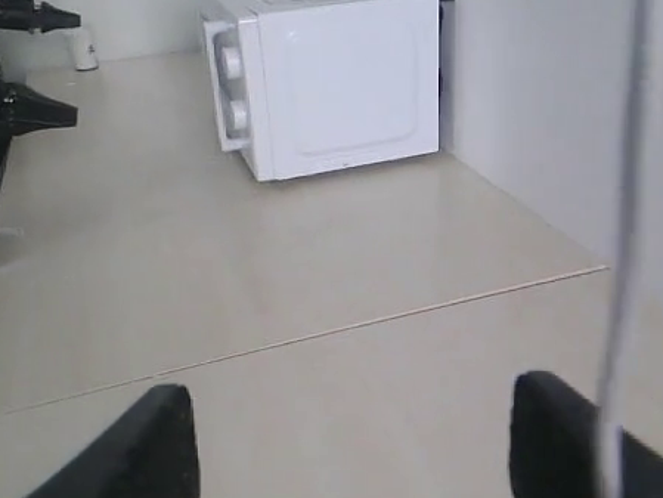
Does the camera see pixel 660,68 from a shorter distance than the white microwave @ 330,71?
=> Yes
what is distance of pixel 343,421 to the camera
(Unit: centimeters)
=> Estimated at 64.6cm.
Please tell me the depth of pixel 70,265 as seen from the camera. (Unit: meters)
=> Maybe 0.954m.
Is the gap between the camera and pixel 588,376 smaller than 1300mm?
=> Yes
